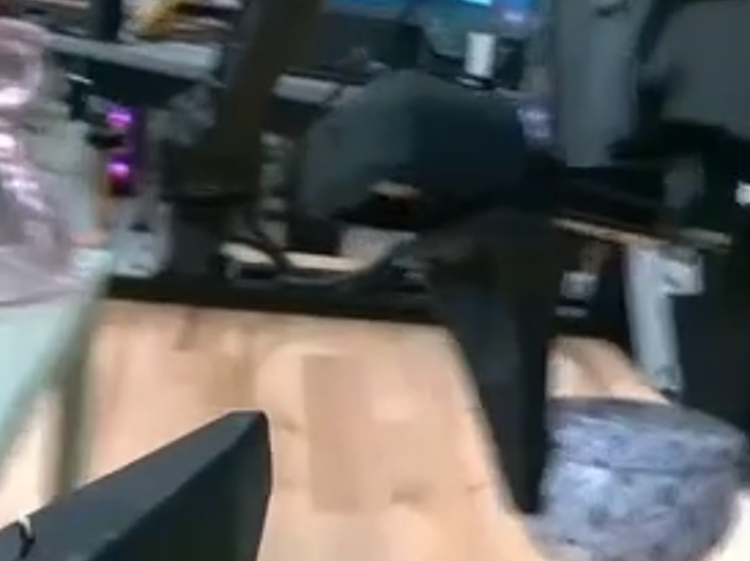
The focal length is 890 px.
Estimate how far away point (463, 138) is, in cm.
20.2
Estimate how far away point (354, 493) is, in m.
0.469
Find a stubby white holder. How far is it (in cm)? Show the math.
Location: (639, 493)
Opposite edges: (550, 474), (735, 508)
Span in the image = √((735 − 550)² + (508 − 474)²) = 188 px
Real span ≈ 5.1 cm
Distance = focal length × real span / span in the image = 890 × 5.1 / 188 = 24.1 cm
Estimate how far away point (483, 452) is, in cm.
53.6
